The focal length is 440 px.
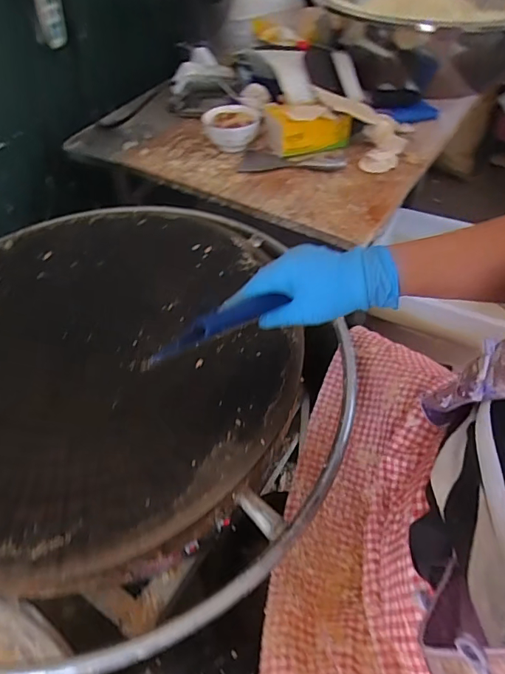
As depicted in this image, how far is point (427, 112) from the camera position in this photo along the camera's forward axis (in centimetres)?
99.1

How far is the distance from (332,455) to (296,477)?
8.3 cm

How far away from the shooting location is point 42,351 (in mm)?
591

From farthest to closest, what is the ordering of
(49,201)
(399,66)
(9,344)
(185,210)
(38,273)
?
1. (49,201)
2. (399,66)
3. (185,210)
4. (38,273)
5. (9,344)

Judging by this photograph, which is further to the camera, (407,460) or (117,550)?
(407,460)

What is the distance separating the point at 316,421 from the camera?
2.036 feet

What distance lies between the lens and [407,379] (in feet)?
1.951

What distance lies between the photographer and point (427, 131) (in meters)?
0.956

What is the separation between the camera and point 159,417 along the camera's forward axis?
508 millimetres

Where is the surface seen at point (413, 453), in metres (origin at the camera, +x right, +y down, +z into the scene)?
(0.188, 0.136, 0.515)

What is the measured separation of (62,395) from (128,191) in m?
0.826

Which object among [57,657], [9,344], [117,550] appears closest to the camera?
[117,550]

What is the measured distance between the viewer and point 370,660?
0.408 metres

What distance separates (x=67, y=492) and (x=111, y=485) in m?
0.045

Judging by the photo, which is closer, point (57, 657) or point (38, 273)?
point (57, 657)

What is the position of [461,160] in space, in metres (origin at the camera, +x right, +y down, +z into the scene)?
(0.797, -0.674, 1.672)

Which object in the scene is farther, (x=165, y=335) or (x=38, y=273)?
(x=38, y=273)

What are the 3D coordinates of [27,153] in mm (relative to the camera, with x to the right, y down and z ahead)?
(-579, -473, 1131)

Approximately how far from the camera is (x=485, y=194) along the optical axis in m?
1.787

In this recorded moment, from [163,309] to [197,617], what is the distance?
381 millimetres

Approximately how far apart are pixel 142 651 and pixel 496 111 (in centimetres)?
190.0

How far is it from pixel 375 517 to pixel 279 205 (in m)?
0.549

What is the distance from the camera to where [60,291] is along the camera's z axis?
65.5 centimetres
